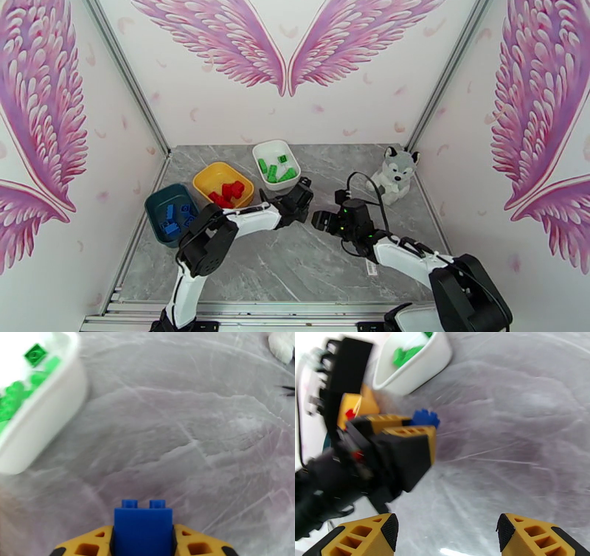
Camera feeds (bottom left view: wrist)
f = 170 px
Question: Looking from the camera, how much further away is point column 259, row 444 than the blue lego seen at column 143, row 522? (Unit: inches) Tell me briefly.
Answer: Roughly 2 inches farther from the camera.

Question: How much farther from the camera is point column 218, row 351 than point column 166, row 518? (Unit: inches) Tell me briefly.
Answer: Point column 218, row 351 is 4 inches farther back.

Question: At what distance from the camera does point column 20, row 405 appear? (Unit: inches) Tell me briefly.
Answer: 6 inches.

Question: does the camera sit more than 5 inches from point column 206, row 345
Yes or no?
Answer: Yes.

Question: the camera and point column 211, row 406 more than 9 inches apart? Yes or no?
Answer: No.

